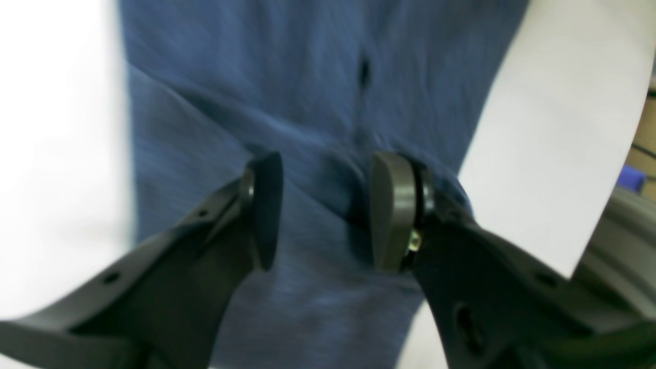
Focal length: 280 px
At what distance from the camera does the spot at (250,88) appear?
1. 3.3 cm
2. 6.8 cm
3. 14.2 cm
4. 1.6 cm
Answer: 3.
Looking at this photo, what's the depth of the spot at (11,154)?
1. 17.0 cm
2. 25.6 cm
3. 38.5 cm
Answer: 1.
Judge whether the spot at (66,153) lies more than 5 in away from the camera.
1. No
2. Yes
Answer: 2.
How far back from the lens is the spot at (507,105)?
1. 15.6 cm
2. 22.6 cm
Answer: 1.
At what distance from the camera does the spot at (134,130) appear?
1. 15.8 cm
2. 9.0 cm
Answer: 1.
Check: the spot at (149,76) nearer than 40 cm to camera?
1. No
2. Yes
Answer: 2.
